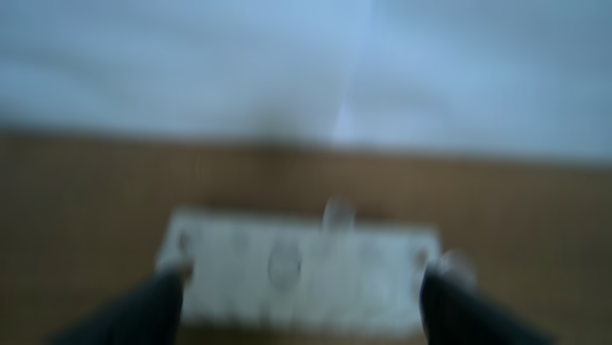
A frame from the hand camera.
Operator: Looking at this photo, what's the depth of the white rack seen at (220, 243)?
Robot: 20.0 centimeters
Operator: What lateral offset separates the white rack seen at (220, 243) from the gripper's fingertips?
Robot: Left 5.4 centimeters
